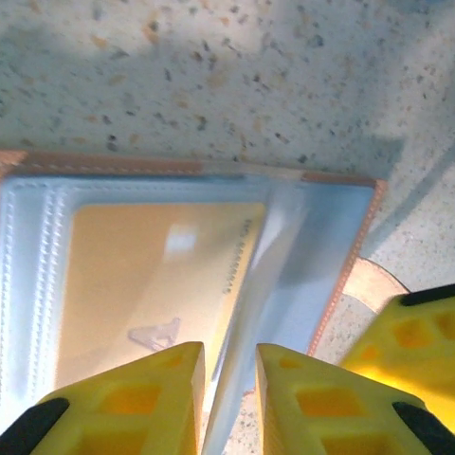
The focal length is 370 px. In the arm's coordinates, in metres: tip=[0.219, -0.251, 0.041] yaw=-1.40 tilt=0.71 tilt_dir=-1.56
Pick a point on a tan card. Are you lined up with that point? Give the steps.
Tan card: at (155, 272)
Going straight down, the gripper lands at: (180, 312)
Error right in the image: about -0.006 m
Error up in the image: about 0.018 m
Image right, in the arm's axes = (cos(yaw), sin(yaw)) = (cos(-1.40), sin(-1.40)) = (0.170, -0.985)
Image up, in the arm's axes = (-sin(yaw), cos(yaw)) = (0.985, 0.170)
Move = error right * image right + error up * image up = -0.006 * (0.170, -0.985) + 0.018 * (0.985, 0.170) = (0.017, 0.009) m
Target = tip + move = (0.219, -0.251) + (0.017, 0.009) = (0.236, -0.242) m
Distance to move = sqrt(0.017^2 + 0.009^2) = 0.019 m
Lined up (within 0.02 m)? 0.019 < 0.02, so yes
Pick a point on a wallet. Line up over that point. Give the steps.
Wallet: at (71, 265)
Going straight down, the gripper lands at: (180, 312)
Error right in the image: about -0.024 m
Error up in the image: about 0.029 m
Image right, in the arm's axes = (cos(yaw), sin(yaw)) = (cos(-1.40), sin(-1.40)) = (0.170, -0.985)
Image up, in the arm's axes = (-sin(yaw), cos(yaw)) = (0.985, 0.170)
Move = error right * image right + error up * image up = -0.024 * (0.170, -0.985) + 0.029 * (0.985, 0.170) = (0.024, 0.029) m
Target = tip + move = (0.219, -0.251) + (0.024, 0.029) = (0.243, -0.222) m
Distance to move = sqrt(0.024^2 + 0.029^2) = 0.038 m
Lined up already (within 0.02 m)? 0.038 >= 0.02, so no
